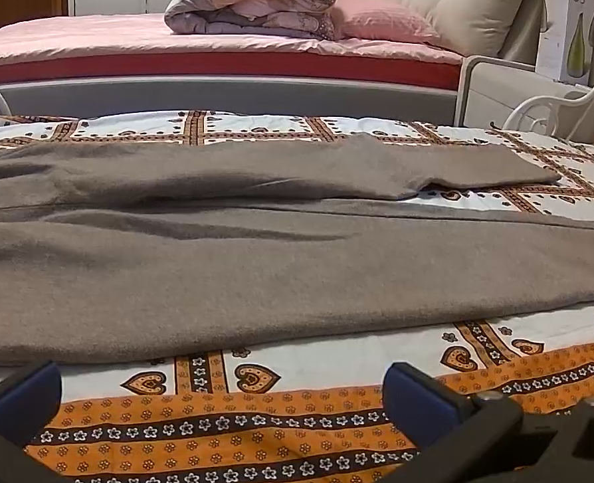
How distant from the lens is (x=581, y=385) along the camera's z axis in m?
0.301

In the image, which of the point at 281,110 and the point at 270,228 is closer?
the point at 270,228

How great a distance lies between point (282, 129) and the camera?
2.493ft

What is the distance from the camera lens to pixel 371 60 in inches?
56.28

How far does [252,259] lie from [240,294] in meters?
0.052

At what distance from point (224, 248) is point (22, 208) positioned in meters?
0.194

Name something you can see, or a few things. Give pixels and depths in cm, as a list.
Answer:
- pink bed (171, 49): 129.0 cm
- patterned daybed (237, 436): 24.4 cm

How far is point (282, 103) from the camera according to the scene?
1.359 metres

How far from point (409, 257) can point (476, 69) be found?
1.213 m

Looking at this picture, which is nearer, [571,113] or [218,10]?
[571,113]

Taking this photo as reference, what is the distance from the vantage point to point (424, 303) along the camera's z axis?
363 mm

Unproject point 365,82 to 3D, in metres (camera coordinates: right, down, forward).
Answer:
(0.216, -0.477, 1.437)

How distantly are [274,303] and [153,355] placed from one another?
0.308 feet

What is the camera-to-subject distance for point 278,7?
57.27 inches

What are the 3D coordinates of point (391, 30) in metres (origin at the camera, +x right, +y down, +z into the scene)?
(0.337, -0.711, 1.567)

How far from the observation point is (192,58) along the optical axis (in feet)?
4.305

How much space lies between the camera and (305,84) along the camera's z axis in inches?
53.29

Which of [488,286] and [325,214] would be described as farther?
[325,214]
